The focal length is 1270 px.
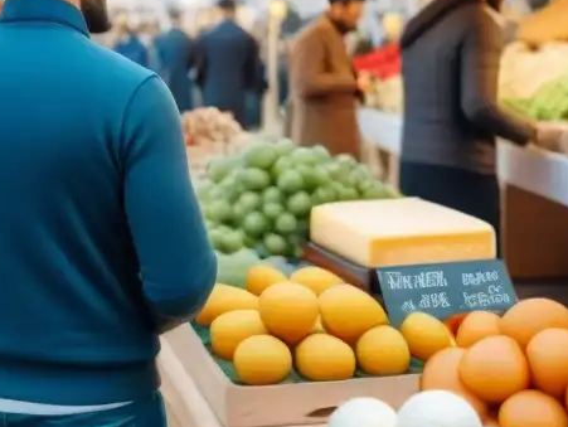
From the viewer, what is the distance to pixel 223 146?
8.35 metres

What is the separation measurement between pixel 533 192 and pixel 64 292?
5847mm

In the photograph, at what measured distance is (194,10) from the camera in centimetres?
2650

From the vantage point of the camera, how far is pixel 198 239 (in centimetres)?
220

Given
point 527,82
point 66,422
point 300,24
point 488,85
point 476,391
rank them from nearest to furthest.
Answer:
point 66,422
point 476,391
point 488,85
point 527,82
point 300,24

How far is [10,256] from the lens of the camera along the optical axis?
2.19 metres

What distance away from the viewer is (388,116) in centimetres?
961

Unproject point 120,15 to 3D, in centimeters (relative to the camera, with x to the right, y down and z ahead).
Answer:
(-314, -379, 2421)

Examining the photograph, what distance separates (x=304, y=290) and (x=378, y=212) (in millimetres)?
830

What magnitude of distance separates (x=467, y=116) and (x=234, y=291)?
7.96 feet

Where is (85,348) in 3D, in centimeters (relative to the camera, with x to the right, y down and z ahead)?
(-35, 23, 221)

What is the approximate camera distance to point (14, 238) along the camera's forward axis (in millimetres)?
2178

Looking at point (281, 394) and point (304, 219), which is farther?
point (304, 219)

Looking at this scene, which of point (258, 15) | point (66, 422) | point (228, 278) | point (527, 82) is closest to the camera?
point (66, 422)

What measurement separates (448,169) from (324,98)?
251 cm

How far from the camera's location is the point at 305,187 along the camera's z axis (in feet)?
13.4

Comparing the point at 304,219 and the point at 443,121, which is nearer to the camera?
the point at 304,219

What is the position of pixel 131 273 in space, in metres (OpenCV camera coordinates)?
(-0.27, 0.11, 2.28)

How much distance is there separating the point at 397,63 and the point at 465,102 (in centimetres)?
552

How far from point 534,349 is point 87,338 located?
0.97 meters

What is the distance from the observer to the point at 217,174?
451 centimetres

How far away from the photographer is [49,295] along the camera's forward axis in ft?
7.18

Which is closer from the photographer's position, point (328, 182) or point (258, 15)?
point (328, 182)
